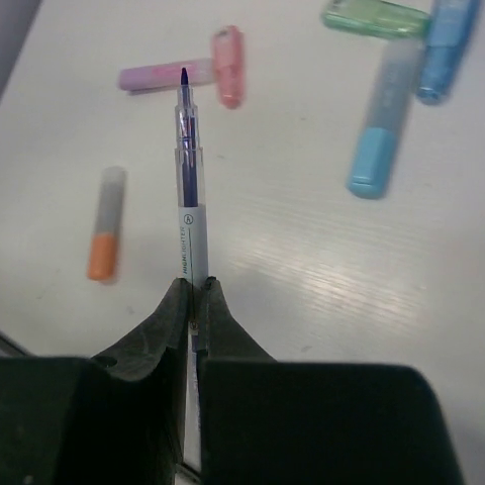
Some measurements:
- Kindly provide the distance between the light blue marker at pixel <402, 55> and the orange marker at pixel <104, 250>.
- 29.6 centimeters
- Looking at the light blue marker at pixel <402, 55>, how wide is it?
- 2.4 centimeters
- distance from camera to the orange marker at pixel <104, 250>?
- 37.8 centimeters
- Pick the nearer of the light blue marker at pixel <402, 55> and the lilac marker at pixel <165, 75>.
- the light blue marker
